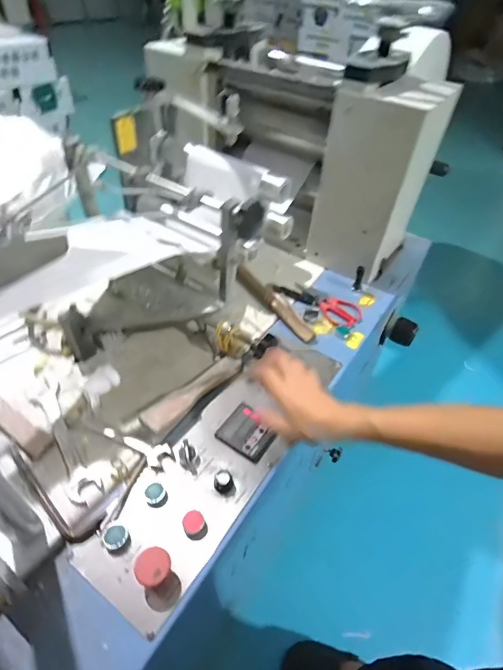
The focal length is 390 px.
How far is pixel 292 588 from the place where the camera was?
4.240 ft

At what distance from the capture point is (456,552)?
1161 mm

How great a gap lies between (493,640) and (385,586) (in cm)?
29.6

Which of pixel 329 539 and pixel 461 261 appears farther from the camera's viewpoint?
pixel 461 261

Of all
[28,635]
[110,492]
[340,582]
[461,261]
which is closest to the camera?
[28,635]

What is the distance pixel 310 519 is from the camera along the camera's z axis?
4.467ft

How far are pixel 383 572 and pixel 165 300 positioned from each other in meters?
1.170

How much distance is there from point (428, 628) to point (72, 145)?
1.536m

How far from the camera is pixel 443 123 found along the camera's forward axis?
2.682 ft

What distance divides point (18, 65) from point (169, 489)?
2391mm

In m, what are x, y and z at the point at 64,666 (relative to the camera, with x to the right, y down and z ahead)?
(-0.188, 0.333, 0.388)

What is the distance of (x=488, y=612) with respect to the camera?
1084 mm

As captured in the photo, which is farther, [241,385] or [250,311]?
[250,311]

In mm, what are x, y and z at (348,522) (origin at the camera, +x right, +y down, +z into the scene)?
(332, 646, 1329)

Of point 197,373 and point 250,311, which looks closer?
point 197,373

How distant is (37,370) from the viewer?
0.635 m

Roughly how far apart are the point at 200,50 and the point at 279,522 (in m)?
1.392

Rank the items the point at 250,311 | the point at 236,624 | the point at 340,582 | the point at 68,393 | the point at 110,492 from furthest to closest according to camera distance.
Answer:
the point at 340,582, the point at 236,624, the point at 250,311, the point at 68,393, the point at 110,492

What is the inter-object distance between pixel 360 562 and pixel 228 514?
1.013m

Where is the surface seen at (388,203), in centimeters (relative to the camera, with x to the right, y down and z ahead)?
(26.2, -25.1, 73.8)

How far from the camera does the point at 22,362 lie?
63.8 cm

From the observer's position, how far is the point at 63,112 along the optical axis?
2200 mm

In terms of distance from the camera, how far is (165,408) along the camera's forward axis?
1.849 feet
